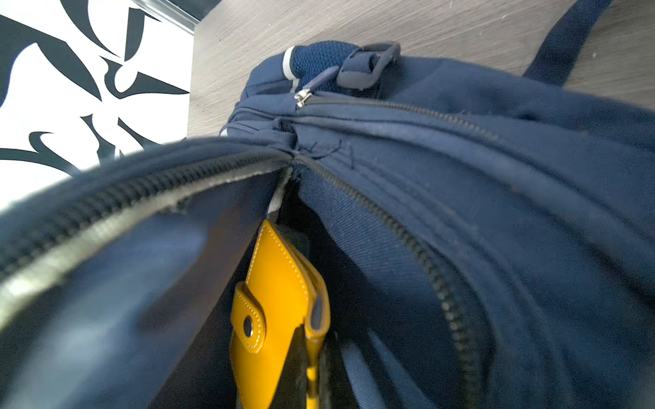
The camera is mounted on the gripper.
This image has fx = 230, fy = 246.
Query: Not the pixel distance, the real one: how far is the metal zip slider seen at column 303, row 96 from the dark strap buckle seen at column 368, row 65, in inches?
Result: About 2.0 inches apart.
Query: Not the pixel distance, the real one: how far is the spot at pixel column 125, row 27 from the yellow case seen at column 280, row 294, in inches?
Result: About 26.9 inches apart.
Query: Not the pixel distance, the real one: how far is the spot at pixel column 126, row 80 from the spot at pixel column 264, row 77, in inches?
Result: About 18.8 inches apart.
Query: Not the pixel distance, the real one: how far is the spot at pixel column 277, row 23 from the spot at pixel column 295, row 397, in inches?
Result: About 16.1 inches apart.
